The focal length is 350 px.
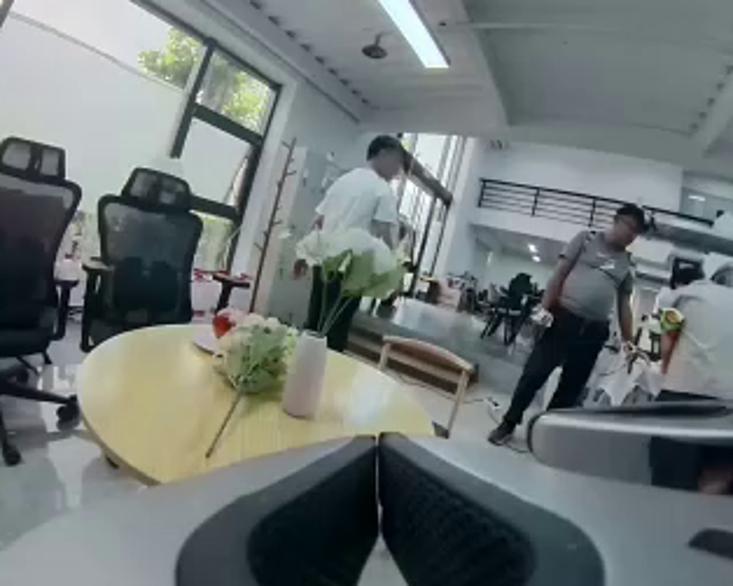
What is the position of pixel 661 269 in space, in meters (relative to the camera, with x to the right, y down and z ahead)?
(2.511, -0.164, 2.453)

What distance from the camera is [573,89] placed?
8.573 feet

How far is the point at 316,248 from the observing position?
523mm

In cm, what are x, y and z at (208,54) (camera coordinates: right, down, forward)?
(-146.7, -216.3, 267.6)

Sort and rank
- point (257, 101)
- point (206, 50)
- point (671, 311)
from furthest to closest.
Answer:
point (257, 101)
point (206, 50)
point (671, 311)

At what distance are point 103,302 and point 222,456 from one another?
1.404 meters

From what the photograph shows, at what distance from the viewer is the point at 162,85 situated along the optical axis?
8.172 ft

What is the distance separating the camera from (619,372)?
212.7cm

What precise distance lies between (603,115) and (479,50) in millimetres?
1599

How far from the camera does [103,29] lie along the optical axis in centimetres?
191.3

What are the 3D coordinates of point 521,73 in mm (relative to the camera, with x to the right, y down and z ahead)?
(1388, -1956, 2643)

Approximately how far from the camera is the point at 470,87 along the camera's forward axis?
313.8 cm

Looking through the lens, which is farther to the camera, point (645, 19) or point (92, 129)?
point (92, 129)

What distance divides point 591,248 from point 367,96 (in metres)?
3.268

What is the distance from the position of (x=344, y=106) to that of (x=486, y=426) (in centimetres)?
378.2

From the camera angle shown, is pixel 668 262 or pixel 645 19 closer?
pixel 645 19

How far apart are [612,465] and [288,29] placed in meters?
3.857

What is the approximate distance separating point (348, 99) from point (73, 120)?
298.9 centimetres

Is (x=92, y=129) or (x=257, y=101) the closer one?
(x=92, y=129)

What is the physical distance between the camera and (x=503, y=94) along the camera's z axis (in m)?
2.939

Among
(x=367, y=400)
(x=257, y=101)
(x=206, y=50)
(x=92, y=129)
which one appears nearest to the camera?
(x=367, y=400)

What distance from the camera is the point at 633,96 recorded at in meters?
2.350

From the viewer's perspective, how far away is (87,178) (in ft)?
7.393
